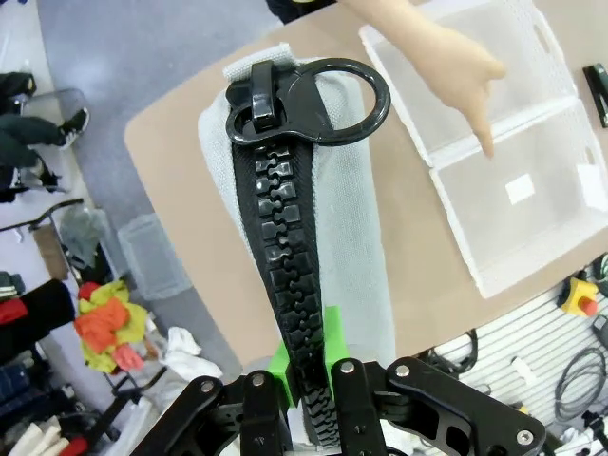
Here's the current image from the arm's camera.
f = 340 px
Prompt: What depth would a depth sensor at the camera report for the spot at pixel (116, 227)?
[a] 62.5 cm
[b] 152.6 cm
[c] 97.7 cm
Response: [b]

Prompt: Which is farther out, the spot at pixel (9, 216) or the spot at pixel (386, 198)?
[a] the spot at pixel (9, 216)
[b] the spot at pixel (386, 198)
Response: [a]

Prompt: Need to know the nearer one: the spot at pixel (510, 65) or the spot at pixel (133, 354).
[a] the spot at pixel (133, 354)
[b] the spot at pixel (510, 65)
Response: [b]

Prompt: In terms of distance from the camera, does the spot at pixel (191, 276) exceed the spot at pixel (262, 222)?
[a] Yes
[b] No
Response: [a]

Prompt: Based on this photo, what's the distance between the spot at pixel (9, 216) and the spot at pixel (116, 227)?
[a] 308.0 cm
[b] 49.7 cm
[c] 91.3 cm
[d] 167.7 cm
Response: [c]

